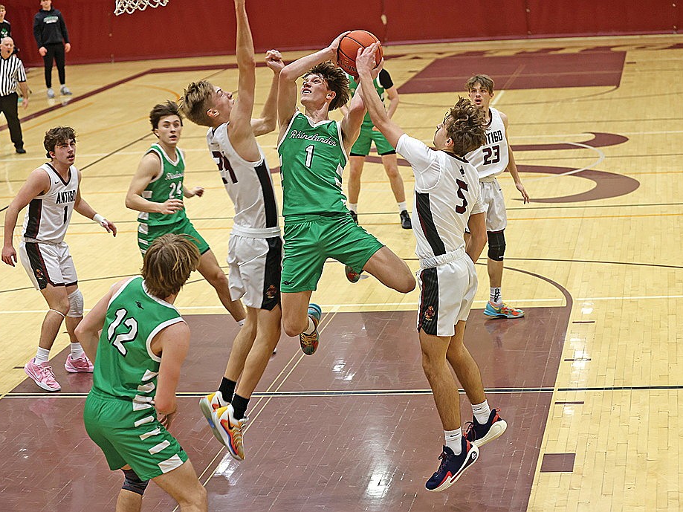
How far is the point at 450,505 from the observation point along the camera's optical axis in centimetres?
939

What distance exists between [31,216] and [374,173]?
39.6 ft

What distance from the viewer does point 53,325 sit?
12.8 meters

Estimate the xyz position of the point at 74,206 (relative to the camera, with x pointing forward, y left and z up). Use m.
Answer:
(13.25, 1.93, 0.36)

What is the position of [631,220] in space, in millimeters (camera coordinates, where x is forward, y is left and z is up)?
(18871, -2981, 367)

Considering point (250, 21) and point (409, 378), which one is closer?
point (409, 378)

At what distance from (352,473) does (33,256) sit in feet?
12.3

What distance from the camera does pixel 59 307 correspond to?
12897 millimetres

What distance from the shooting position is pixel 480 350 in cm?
1317

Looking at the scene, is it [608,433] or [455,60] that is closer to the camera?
[608,433]

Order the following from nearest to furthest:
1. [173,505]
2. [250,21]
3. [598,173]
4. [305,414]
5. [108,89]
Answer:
[173,505], [305,414], [598,173], [108,89], [250,21]

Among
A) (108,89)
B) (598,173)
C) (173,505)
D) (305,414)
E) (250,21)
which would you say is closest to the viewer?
(173,505)

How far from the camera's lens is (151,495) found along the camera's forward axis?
1006cm

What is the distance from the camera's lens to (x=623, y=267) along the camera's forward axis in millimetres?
16138

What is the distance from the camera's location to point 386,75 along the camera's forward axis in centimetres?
1967

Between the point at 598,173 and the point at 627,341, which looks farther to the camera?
the point at 598,173

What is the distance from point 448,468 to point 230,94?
9.58ft

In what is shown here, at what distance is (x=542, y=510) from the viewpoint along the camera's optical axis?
9.15 meters

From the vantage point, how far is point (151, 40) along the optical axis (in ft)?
166

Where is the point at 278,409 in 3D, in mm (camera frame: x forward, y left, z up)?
(11856, 408, -990)

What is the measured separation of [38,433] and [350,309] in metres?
4.20

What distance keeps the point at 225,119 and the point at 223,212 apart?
10569 millimetres

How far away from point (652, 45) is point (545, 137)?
16.8m
